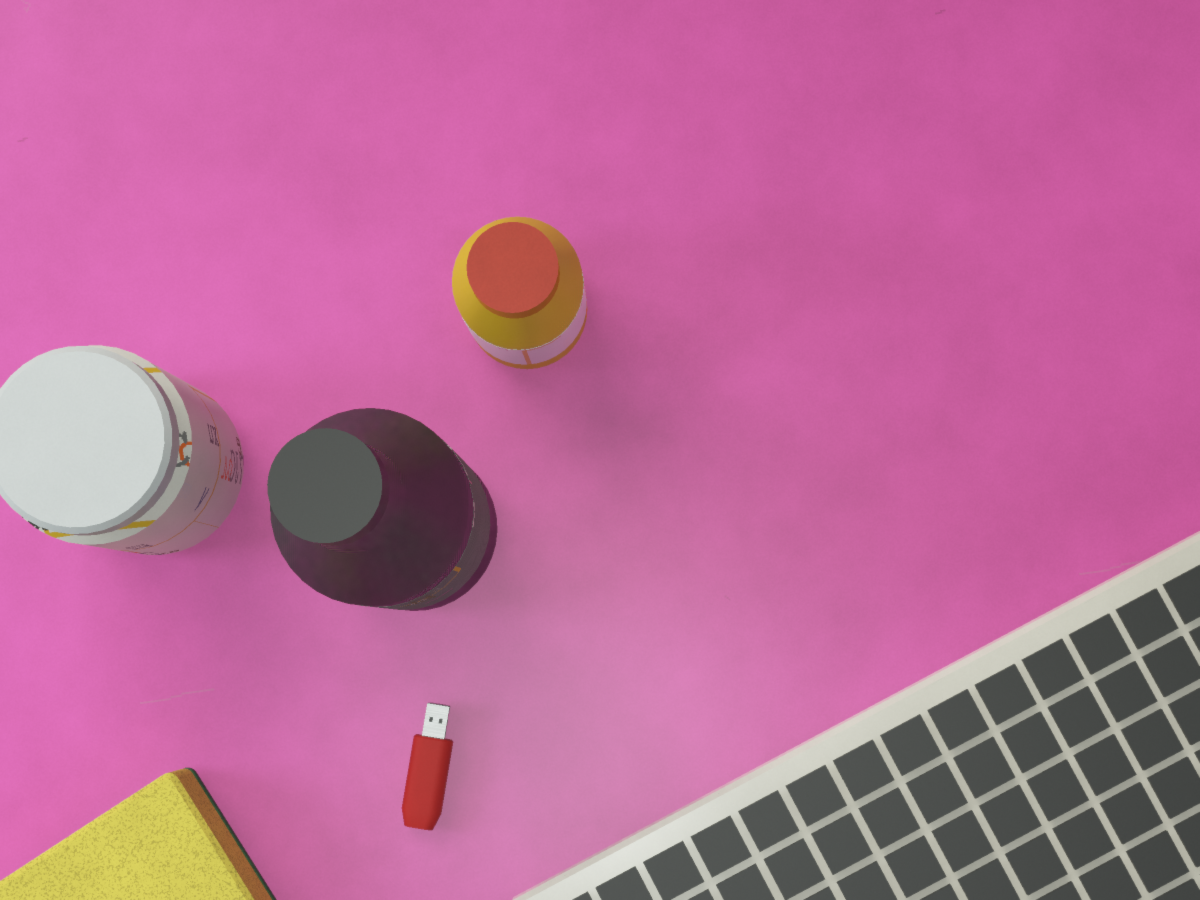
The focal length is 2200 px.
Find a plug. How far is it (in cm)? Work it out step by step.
Location: (428, 770)
Opposite edges: (418, 828), (439, 704)
Span in pixels = √((439 − 418)² + (828 − 704)²) = 126 px
Actual span ≈ 4.5 cm
Distance = focal length × actual span / span in pixels = 2200 × 4.5 / 126 = 78.6 cm
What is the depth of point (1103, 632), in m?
0.777
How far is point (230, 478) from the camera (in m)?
0.776
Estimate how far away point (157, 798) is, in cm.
76.0
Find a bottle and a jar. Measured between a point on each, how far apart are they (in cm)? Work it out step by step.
Bottle: pixel (521, 292), depth ≈ 71.4 cm
Jar: pixel (116, 452), depth ≈ 68.6 cm
Difference in the image plane ≈ 13.6 cm
Depth difference = 71.4 − 68.6 = 2.8 cm
Distance = √(difference in the image plane² + depth difference²) = √(13.6² + 2.8²) = 13.9 cm
